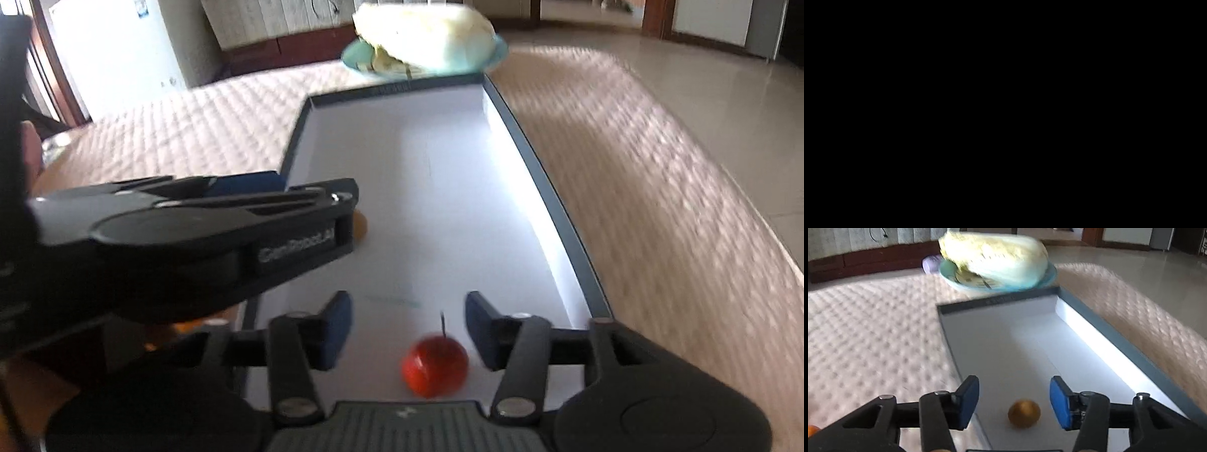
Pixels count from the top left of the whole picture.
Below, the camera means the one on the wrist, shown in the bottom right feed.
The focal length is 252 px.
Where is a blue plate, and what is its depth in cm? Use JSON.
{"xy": [1049, 277], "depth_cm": 41.1}
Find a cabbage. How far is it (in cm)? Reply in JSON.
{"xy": [995, 257], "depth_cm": 38.5}
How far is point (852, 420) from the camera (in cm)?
7.3
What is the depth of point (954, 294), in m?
0.391
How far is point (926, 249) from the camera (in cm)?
157.7
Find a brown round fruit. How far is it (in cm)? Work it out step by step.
Position in the image: (1024, 413)
Edges: (1008, 419), (1040, 408)
Size in pixels = √((1040 - 1008)² + (419 - 408)²) = 34 px
Real size ≈ 2.8 cm
Distance from the camera = focal length · real size / size in pixels = 252 · 2.8 / 34 = 20.8 cm
